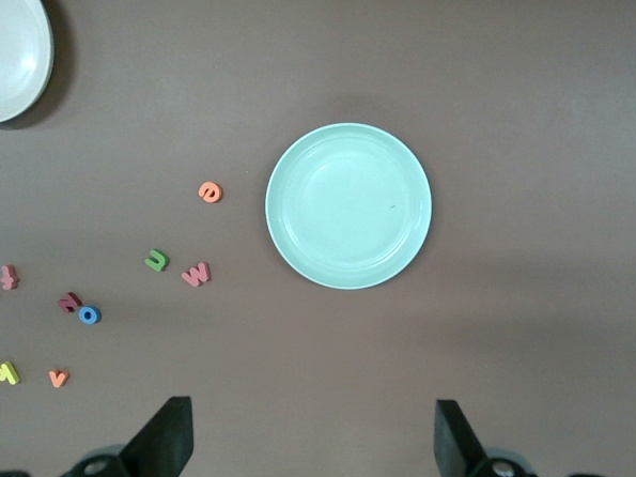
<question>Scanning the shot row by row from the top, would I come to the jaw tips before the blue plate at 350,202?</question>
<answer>No.</answer>
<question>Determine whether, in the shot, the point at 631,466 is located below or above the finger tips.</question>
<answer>Below.</answer>
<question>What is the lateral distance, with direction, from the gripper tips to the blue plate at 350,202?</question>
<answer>Right: 2.1 cm.</answer>
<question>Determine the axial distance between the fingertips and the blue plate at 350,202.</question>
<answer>~36.2 cm.</answer>
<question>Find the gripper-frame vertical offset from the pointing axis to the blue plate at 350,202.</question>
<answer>Up: 8.7 cm.</answer>
